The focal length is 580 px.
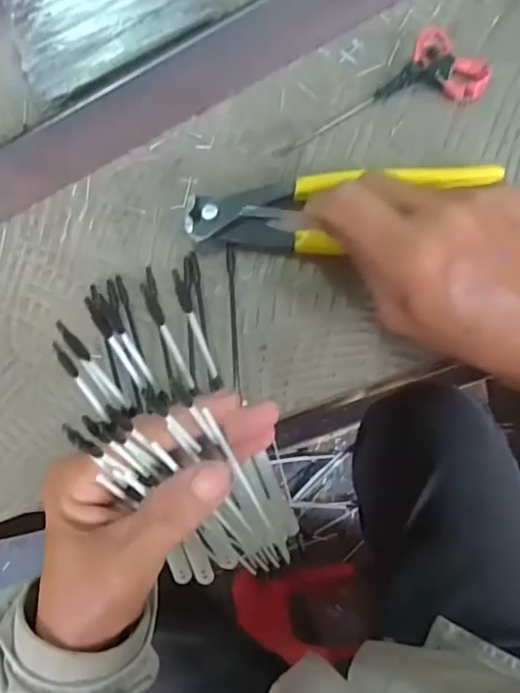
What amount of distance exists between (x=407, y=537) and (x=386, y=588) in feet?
0.193

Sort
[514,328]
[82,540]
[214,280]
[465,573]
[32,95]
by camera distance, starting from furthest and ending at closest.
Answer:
[465,573], [32,95], [214,280], [514,328], [82,540]

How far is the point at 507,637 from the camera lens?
46.6 cm

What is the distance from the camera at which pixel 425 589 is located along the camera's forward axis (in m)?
0.506

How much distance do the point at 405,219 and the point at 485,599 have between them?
0.365 m

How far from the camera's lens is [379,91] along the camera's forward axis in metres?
0.355

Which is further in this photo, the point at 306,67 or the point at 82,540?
the point at 306,67

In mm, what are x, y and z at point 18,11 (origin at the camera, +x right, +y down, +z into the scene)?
(-160, -219, 387)

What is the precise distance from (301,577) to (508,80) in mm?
757

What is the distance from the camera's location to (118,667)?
23.8cm

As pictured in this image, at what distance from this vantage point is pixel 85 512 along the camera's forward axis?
219mm

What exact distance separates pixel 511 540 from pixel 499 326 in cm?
31.6

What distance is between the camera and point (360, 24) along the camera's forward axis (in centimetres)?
36.5

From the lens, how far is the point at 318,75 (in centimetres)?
36.0

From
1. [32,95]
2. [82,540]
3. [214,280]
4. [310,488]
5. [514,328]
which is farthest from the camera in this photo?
[310,488]

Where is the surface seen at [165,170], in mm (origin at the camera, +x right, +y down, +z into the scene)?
(-58, -105, 357)

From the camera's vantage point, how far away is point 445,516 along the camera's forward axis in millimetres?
516

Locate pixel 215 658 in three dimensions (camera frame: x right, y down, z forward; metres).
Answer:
(-0.040, 0.280, 0.499)

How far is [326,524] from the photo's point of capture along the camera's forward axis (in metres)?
1.059

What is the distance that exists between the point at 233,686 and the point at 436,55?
0.473m

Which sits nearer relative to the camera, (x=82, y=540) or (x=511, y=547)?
(x=82, y=540)

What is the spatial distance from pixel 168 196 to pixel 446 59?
170 millimetres

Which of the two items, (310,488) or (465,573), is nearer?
(465,573)
